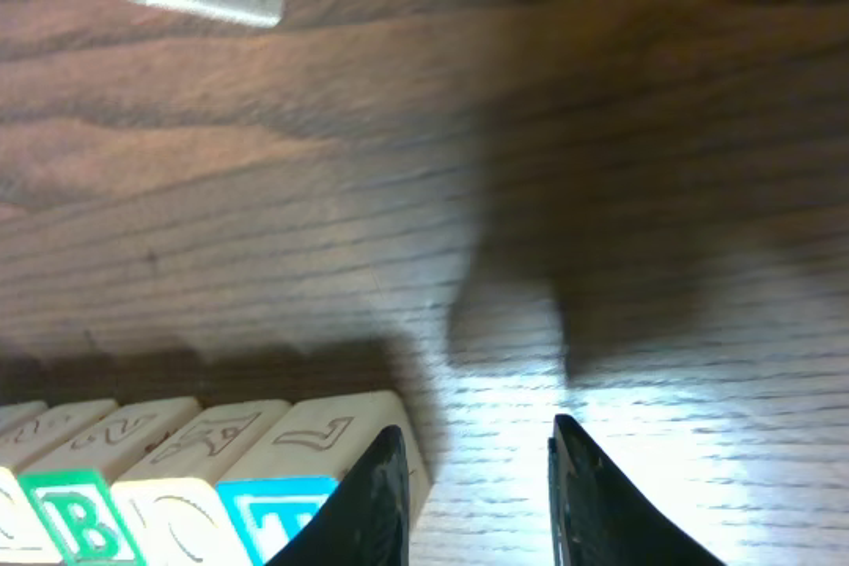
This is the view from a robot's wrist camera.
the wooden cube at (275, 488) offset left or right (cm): left 3.6
